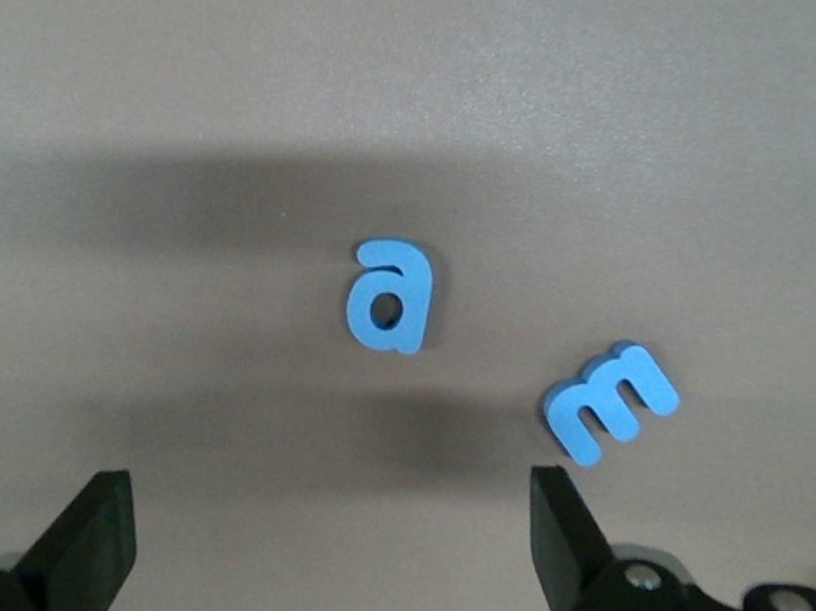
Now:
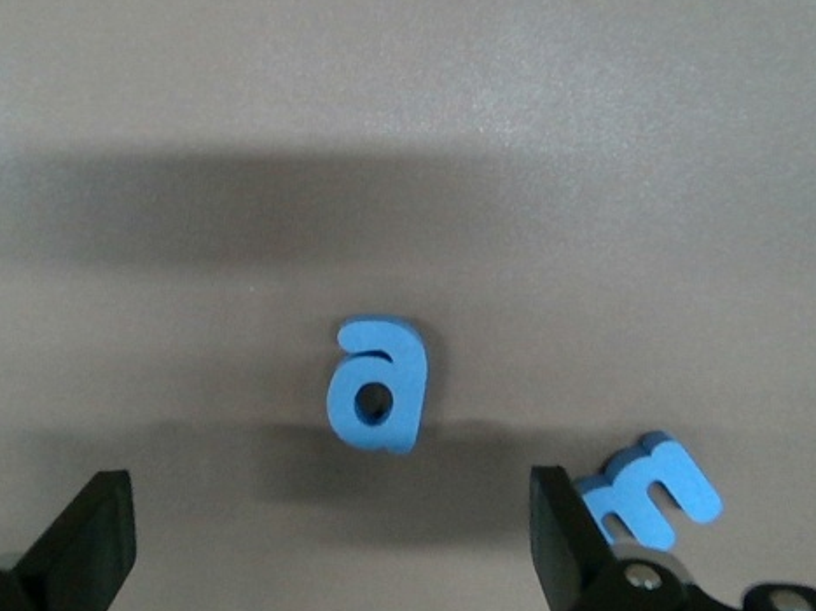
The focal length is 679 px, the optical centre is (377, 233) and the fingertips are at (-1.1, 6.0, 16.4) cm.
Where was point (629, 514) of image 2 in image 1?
[600, 406]
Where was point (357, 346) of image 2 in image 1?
[373, 262]
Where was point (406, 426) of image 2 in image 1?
[413, 331]
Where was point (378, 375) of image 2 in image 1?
[391, 287]
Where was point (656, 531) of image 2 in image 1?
[622, 421]
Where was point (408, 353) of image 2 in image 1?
[416, 268]
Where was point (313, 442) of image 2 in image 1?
[331, 360]
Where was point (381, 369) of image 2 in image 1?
[393, 281]
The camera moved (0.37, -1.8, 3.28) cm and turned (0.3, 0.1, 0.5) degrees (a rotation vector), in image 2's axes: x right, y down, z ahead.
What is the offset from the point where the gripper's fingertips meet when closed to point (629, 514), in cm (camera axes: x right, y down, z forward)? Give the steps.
Same point in image 1: (600, 406)
Lens distortion: small
With the camera's turn undone = (600, 406) rotated by (-0.3, -0.1, -0.5) degrees = (601, 408)
Parallax in y = 408 - 514 = -106 px
Pixels from centre = 408 - 233 = 175 px
Depth = (focal length * move down - pixels from centre * move ahead) / parallax = (679 * (-1.8) - 175 * 3.28) / (-106) = (-1222.2 - 574) / (-106) = -1796.2 / (-106) = 16.9 cm
Right of the camera = (x - centre x) * depth / focal length = (629 - 377) * 16.9 / 679 = 6.3 cm
Down from the camera = (y - centre y) * depth / focal length = (514 - 233) * 16.9 / 679 = 7.0 cm
Offset = (right, down, depth) - fingertips = (6.3, 7.0, 16.9) - (-1.1, 6.0, 16.4) = (7.4, 1.0, 0.5) cm
Would the fingertips close on that exact spot? no
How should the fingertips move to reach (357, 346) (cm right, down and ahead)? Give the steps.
Same point in image 1: (373, 262)
Lens distortion: small
With the camera's turn undone = (373, 262) rotated by (-0.3, -0.1, -0.5) degrees = (372, 266)
Parallax in y = 266 - 346 = -80 px
Pixels from centre = 266 - 233 = 33 px
Depth = (focal length * move down - pixels from centre * move ahead) / parallax = (679 * (-1.8) - 33 * 3.28) / (-80) = (-1222.2 - 108.24) / (-80) = -1330.44 / (-80) = 16.6 cm
Right of the camera = (x - centre x) * depth / focal length = (357 - 377) * 16.6 / 679 = -0.5 cm
Down from the camera = (y - centre y) * depth / focal length = (346 - 233) * 16.6 / 679 = 2.8 cm
Offset = (right, down, depth) - fingertips = (-0.5, 2.8, 16.6) - (-1.1, 6.0, 16.4) = (0.6, -3.2, 0.2) cm
Would the fingertips close on that exact spot? no
